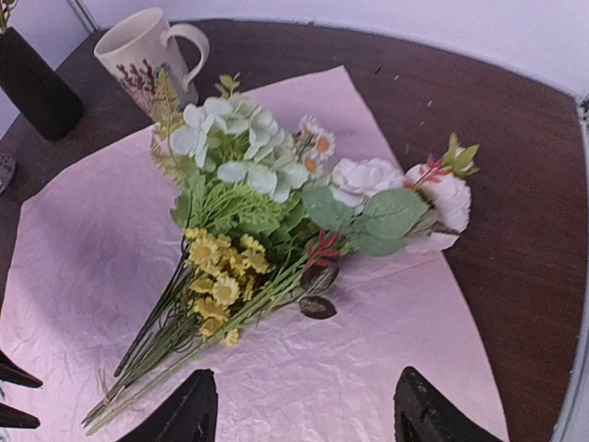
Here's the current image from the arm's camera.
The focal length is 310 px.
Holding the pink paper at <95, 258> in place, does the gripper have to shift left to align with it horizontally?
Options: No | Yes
Yes
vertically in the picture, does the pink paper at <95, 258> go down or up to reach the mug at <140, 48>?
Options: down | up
up
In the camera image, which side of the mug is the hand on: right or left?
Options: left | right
right
